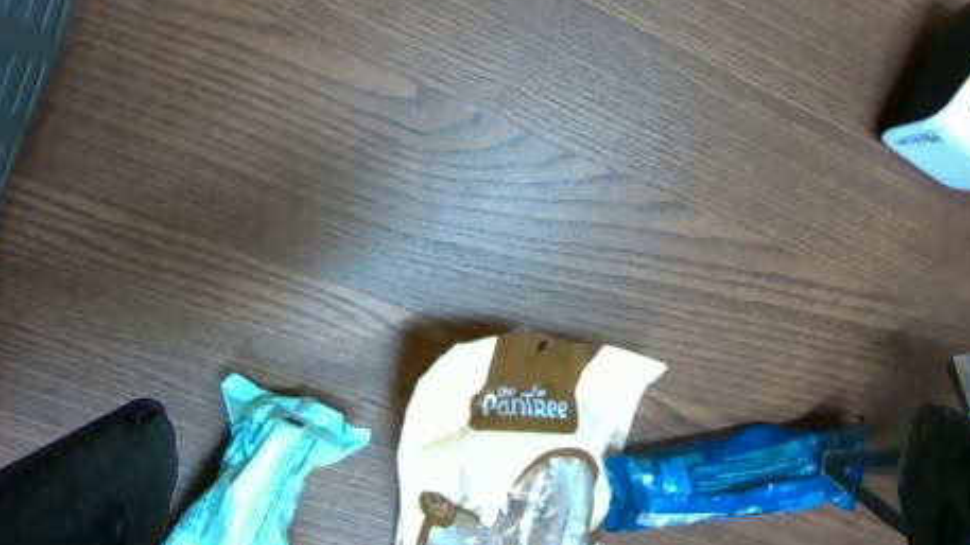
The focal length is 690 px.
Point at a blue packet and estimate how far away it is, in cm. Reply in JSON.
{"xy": [743, 473], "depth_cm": 43.6}
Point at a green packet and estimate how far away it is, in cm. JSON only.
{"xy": [296, 437], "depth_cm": 34.3}
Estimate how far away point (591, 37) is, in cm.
42.6
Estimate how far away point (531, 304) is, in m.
0.421
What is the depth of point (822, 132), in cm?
47.6
